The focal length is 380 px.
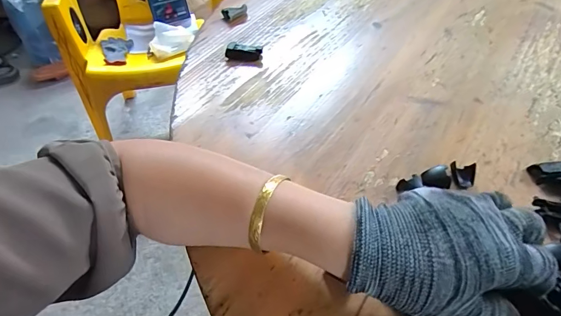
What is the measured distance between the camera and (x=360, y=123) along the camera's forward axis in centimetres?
39.5

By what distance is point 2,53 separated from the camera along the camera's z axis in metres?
2.167

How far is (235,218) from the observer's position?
0.261 m

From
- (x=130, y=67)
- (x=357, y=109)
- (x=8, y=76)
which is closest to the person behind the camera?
(x=357, y=109)

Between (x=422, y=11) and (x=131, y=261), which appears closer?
(x=131, y=261)

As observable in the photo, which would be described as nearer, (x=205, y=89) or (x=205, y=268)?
(x=205, y=268)

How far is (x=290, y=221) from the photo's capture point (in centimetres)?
24.0

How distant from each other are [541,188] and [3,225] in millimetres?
403

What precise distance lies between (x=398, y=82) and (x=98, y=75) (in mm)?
1071

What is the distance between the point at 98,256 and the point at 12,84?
7.327 ft

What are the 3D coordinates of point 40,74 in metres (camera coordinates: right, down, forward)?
(-1.294, -0.448, 1.960)

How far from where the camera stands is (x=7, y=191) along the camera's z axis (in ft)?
0.705

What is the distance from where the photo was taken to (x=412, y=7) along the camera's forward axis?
0.569m

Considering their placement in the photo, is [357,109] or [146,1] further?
[146,1]

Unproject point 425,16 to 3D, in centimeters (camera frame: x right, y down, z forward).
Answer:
(20.8, -20.3, 54.9)

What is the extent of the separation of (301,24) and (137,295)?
92.7cm

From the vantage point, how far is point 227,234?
0.272 m

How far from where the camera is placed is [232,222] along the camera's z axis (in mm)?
263

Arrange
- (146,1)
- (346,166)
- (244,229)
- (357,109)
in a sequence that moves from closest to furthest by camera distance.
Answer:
(244,229) < (346,166) < (357,109) < (146,1)

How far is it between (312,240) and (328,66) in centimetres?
28.3

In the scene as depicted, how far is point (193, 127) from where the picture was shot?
389mm

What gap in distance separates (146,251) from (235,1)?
2.843 feet

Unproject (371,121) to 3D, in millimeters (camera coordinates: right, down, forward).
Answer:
(94, -38, 397)
